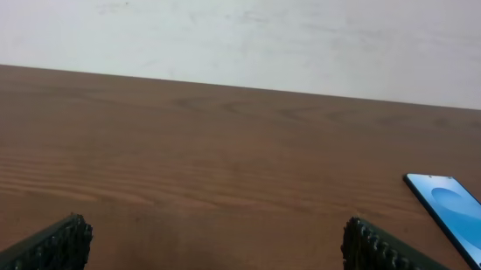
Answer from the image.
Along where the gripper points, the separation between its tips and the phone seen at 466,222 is 18.1 cm.
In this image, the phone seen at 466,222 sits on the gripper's right.
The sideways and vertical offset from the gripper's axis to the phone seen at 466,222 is 29.3 cm to the right and 17.1 cm down.
